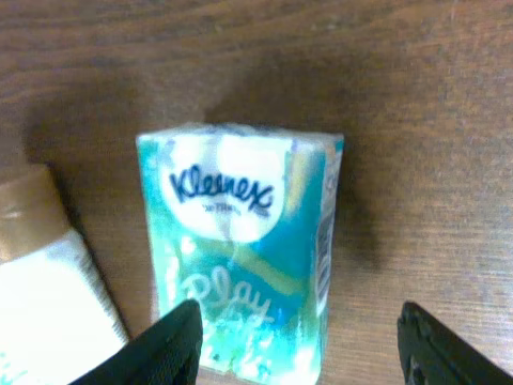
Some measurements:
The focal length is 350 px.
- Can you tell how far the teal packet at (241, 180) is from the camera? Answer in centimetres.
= 8.7
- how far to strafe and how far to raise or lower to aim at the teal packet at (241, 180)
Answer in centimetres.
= left: 1.4, then up: 3.8
